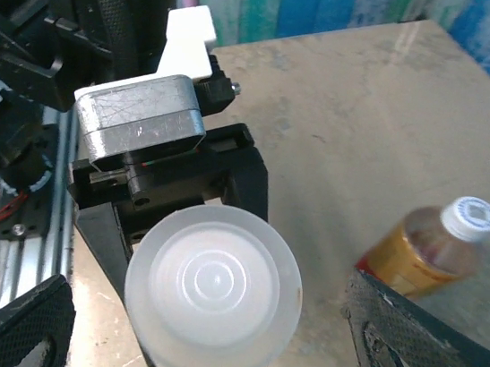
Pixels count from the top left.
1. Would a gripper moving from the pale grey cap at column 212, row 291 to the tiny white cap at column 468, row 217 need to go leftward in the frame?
no
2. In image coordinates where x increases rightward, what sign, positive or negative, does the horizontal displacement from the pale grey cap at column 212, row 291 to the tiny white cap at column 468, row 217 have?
positive
